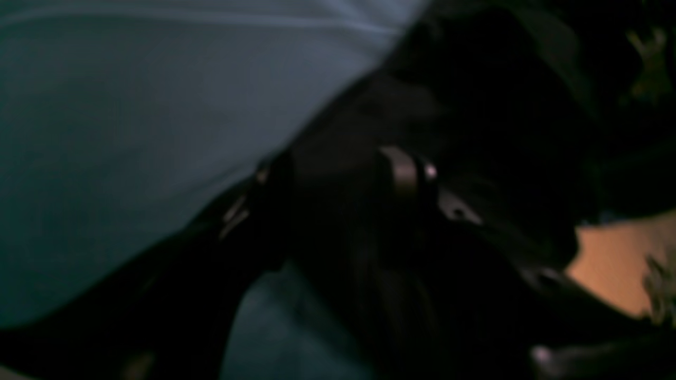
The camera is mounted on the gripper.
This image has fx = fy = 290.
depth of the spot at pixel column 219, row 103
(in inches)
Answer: Roughly 7.0 inches.
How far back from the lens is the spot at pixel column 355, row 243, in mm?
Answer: Roughly 187 millimetres.
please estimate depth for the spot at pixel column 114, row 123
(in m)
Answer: Roughly 0.158 metres.
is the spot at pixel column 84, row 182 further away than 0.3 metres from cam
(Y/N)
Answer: N.
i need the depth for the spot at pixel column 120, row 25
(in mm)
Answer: Roughly 169 millimetres.
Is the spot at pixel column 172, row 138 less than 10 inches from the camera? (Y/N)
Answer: Y.
